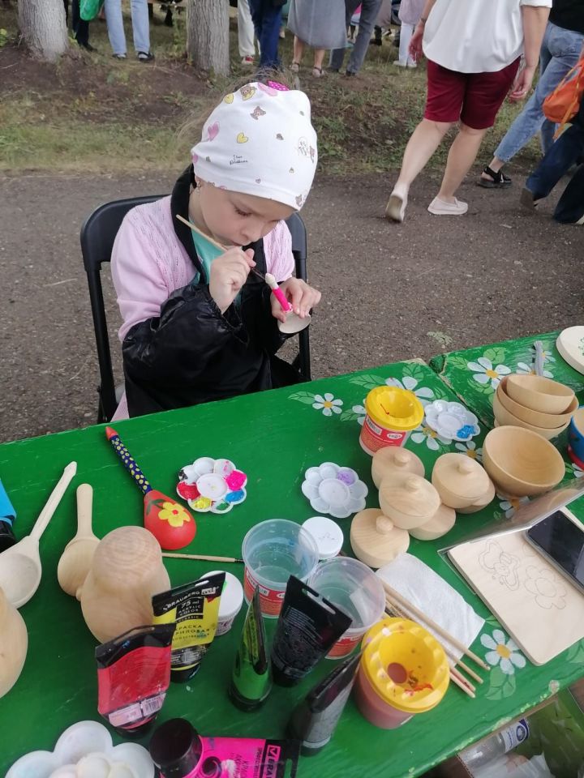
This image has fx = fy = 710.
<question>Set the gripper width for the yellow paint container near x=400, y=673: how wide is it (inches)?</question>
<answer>approx. 3.1 inches</answer>
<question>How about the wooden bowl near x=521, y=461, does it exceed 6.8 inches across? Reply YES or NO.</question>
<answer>NO</answer>
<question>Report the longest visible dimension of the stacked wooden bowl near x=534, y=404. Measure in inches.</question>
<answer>approx. 4.1 inches</answer>
